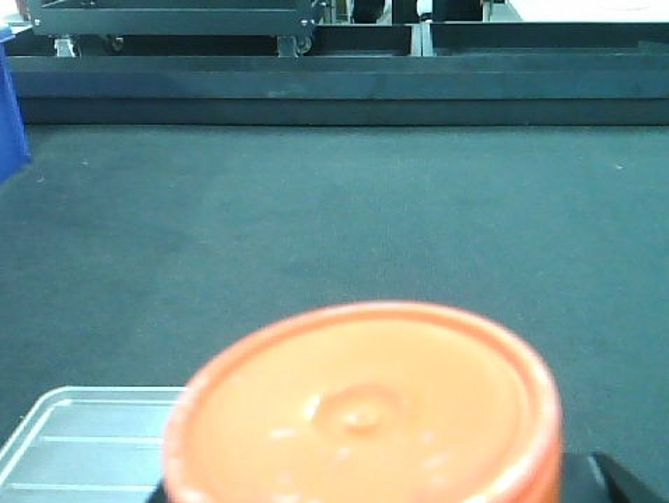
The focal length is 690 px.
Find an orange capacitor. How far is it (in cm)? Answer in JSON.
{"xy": [360, 449], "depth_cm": 7.3}
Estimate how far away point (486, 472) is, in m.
0.07
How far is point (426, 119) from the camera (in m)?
1.06
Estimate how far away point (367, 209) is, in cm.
81.8
